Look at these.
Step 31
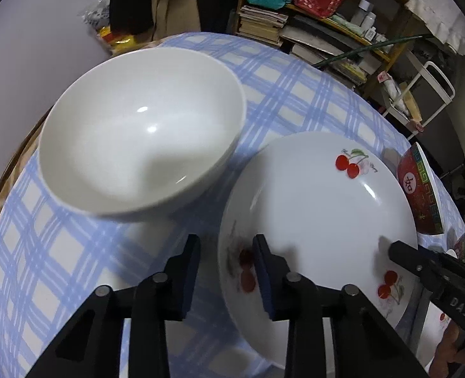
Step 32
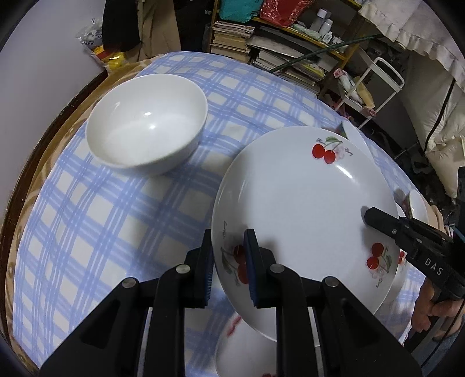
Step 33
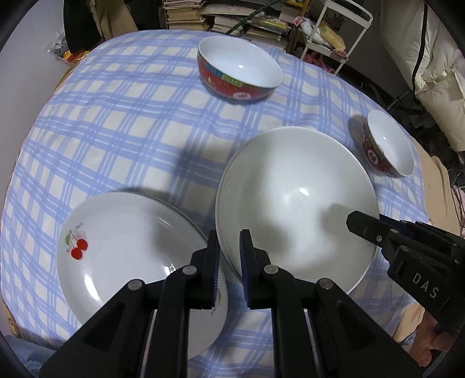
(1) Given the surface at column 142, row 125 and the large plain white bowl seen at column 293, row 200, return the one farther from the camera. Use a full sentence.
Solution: Between the surface at column 142, row 125 and the large plain white bowl seen at column 293, row 200, the one lying at greater depth is the surface at column 142, row 125.
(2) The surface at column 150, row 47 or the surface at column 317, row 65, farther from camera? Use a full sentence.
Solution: Of the pair the surface at column 150, row 47 and the surface at column 317, row 65, the one farther out is the surface at column 317, row 65.
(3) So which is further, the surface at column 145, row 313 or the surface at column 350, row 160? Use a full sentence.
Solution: Of the pair the surface at column 145, row 313 and the surface at column 350, row 160, the one farther out is the surface at column 350, row 160.
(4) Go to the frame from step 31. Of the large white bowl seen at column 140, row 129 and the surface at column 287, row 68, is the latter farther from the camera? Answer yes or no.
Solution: Yes.
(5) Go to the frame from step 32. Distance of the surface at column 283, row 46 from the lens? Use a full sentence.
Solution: The estimated depth of the surface at column 283, row 46 from the camera is 675 millimeters.
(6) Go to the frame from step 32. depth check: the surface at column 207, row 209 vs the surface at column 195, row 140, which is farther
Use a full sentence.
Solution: As for the surface at column 207, row 209 and the surface at column 195, row 140, the farther away is the surface at column 207, row 209.
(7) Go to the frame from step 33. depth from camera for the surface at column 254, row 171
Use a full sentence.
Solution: The estimated depth of the surface at column 254, row 171 from the camera is 143 millimeters.
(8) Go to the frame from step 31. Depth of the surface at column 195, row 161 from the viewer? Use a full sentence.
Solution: The camera sees the surface at column 195, row 161 at a depth of 143 millimeters.
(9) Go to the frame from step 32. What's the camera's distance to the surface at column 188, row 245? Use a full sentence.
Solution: The distance between the lens and the surface at column 188, row 245 is 174 millimeters.
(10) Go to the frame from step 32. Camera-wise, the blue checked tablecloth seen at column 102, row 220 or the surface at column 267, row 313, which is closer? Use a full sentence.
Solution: In the depth comparison of the blue checked tablecloth seen at column 102, row 220 and the surface at column 267, row 313, the closer one is the surface at column 267, row 313.
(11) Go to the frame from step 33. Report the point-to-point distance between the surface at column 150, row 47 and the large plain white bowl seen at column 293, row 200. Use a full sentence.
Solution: The segment joining the surface at column 150, row 47 and the large plain white bowl seen at column 293, row 200 has a length of 366 millimeters.
